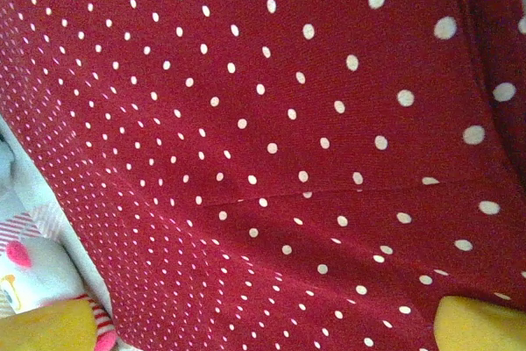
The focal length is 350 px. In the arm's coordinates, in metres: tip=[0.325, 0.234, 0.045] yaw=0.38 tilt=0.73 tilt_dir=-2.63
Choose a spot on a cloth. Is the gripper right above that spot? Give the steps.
Cloth: at (287, 161)
Spot straight below the gripper: (331, 251)
Offset right in the picture ≈ -0.018 m
Offset up in the picture ≈ 0.029 m
Picture right, in the arm's axes = (cos(yaw), sin(yaw)) = (cos(0.38), sin(0.38)) = (0.929, 0.371)
Picture up, in the arm's axes = (-sin(yaw), cos(yaw)) = (-0.371, 0.929)
Move = offset right * picture right + offset up * picture up = -0.018 * (0.929, 0.371) + 0.029 * (-0.371, 0.929) = (-0.027, 0.020) m
New position = tip + move = (0.325, 0.234) + (-0.027, 0.020) = (0.298, 0.254) m
Distance to move = sqrt((-0.027)^2 + 0.020^2) = 0.034 m
Lined up (within 0.02 m)? 0.034 >= 0.02, so no
